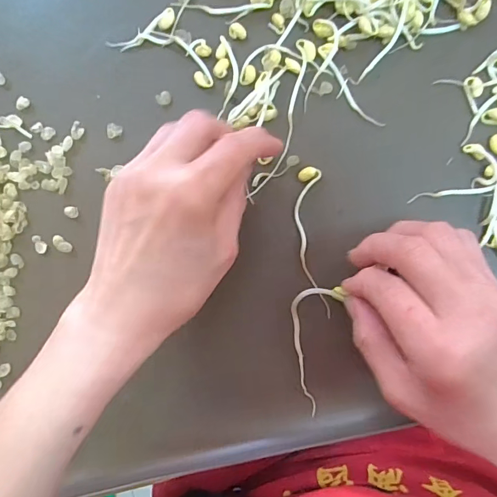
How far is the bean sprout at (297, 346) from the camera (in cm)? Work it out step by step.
Edges: (343, 292), (311, 417)
Actual size ≈ 8.2 cm
Size in the image = √((343 - 311)² + (417 - 292)²) = 129 px
Focal length ≈ 430 px
Depth = focal length × actual size / size in the image = 430 × 8.2 / 129 = 27.3 cm
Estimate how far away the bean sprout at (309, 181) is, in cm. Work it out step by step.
Edges: (319, 169), (329, 318)
Actual size ≈ 9.6 cm
Size in the image = √((329 - 319)² + (318 - 169)²) = 149 px
Depth = focal length × actual size / size in the image = 430 × 9.6 / 149 = 27.7 cm
